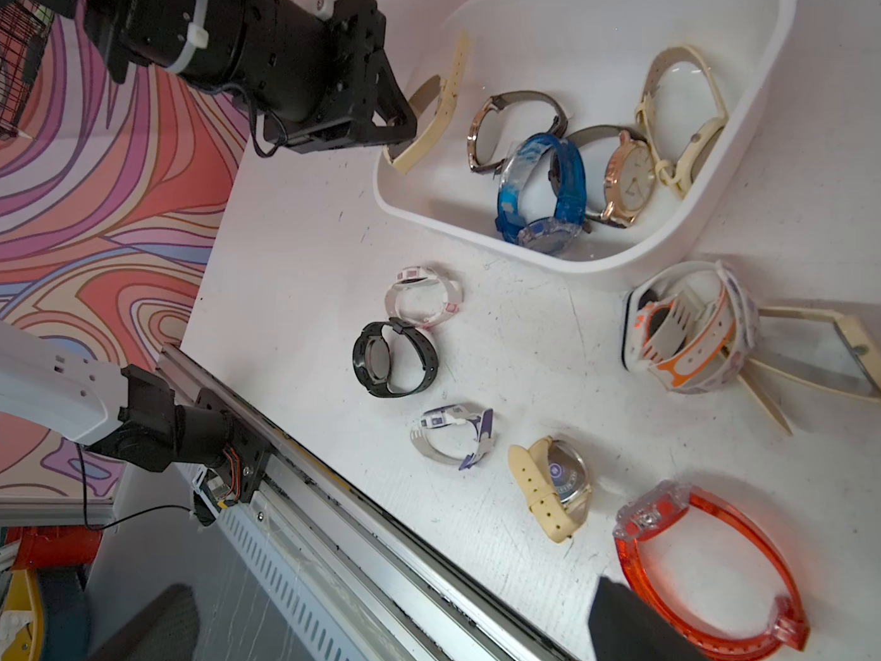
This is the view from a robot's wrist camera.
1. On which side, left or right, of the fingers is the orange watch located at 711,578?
right
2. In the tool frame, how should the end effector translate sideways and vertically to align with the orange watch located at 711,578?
15.4 centimetres to the right, then 9.8 centimetres down
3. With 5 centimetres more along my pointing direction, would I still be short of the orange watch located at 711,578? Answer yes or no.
yes
